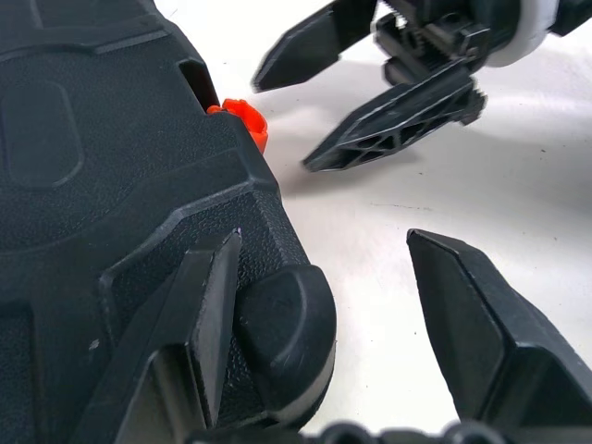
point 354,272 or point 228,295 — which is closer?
point 228,295

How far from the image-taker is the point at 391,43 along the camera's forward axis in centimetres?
18.7

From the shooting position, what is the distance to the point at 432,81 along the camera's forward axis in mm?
146

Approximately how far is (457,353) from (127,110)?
13.2 cm

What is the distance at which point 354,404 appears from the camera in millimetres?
130

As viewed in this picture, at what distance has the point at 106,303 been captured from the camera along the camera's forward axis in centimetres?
9.2

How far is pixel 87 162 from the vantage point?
0.12 metres

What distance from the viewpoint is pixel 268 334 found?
3.44 inches

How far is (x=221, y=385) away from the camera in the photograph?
8.1 cm

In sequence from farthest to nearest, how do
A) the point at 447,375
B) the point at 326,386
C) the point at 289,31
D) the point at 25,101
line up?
the point at 289,31 → the point at 25,101 → the point at 326,386 → the point at 447,375

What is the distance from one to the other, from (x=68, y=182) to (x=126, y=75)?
0.182 ft

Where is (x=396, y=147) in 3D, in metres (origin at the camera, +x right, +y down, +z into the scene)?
(0.044, -0.033, 0.162)

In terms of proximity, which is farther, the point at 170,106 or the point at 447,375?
the point at 170,106

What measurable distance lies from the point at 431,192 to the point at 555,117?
0.11 m

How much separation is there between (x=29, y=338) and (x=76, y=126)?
76 mm

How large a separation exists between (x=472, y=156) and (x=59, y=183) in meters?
0.20

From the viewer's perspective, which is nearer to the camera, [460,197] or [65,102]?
[65,102]

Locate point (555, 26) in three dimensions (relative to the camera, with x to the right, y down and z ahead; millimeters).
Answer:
(109, -83, 153)

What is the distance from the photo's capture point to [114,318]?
0.292 ft

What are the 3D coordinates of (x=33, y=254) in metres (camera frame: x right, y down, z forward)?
(-0.073, 0.009, 0.101)

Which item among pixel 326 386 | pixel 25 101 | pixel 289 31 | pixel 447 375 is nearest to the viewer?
pixel 447 375

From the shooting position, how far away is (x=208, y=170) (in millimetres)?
119
